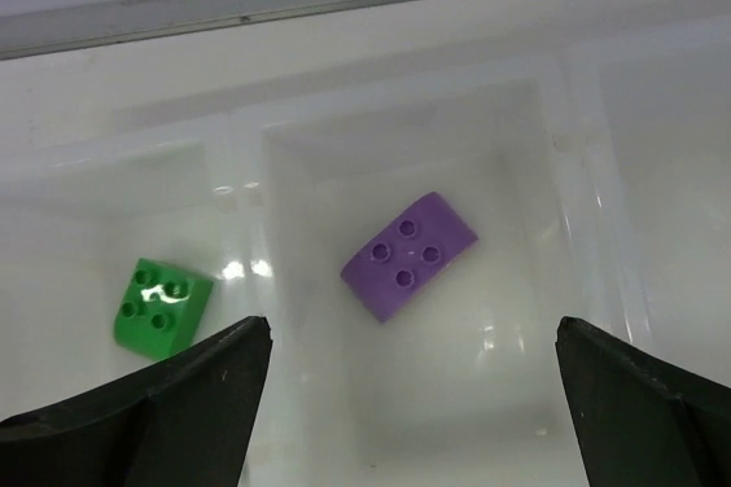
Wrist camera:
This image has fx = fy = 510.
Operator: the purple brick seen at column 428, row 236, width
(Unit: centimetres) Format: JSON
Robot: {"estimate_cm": 3.2}
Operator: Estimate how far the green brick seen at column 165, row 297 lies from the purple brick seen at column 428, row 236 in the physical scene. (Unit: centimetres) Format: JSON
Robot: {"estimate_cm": 12.6}
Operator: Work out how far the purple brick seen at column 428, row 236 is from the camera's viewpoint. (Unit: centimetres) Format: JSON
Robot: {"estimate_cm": 23.2}
